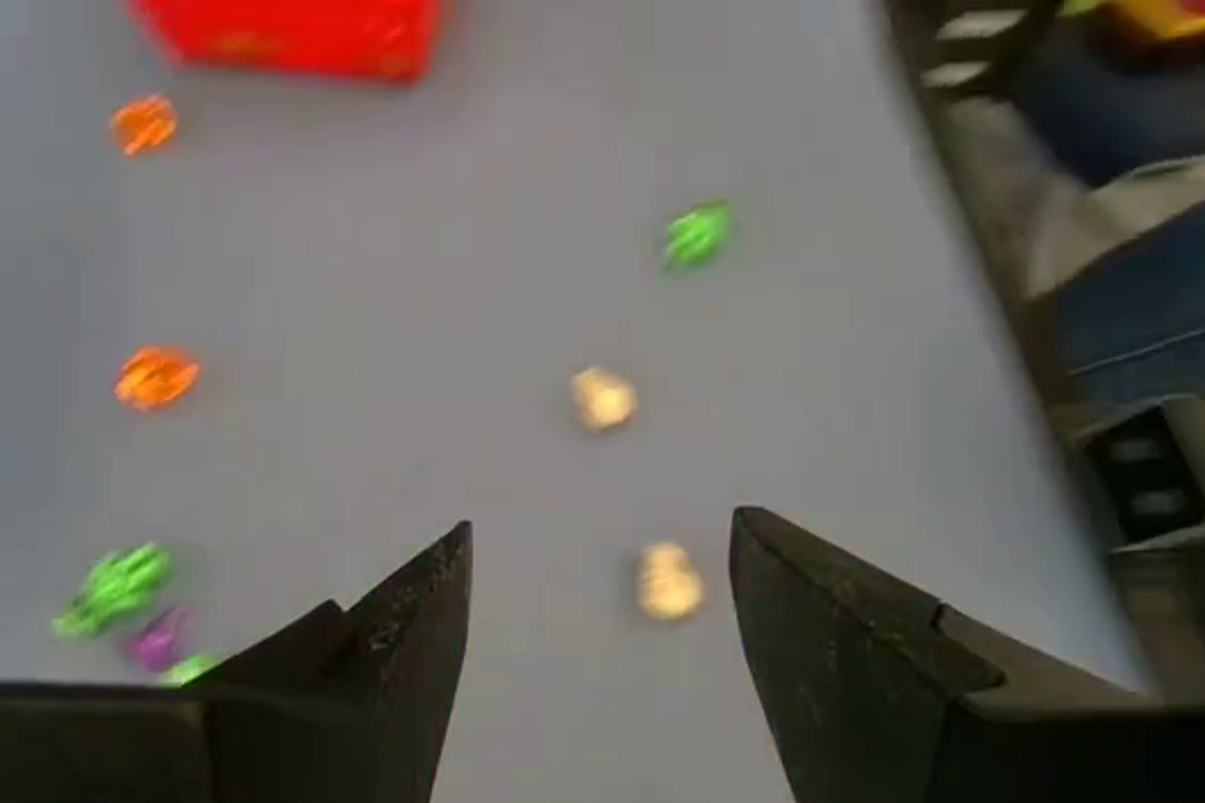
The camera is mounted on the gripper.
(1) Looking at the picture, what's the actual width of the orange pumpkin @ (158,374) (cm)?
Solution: I'd put it at 2.7cm.
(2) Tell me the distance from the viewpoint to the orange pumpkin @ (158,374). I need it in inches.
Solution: Looks like 10.7in.
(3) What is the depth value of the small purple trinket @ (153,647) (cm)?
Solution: It's about 23.1cm away.
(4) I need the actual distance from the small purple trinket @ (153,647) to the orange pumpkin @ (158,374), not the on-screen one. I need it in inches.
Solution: 3.9in
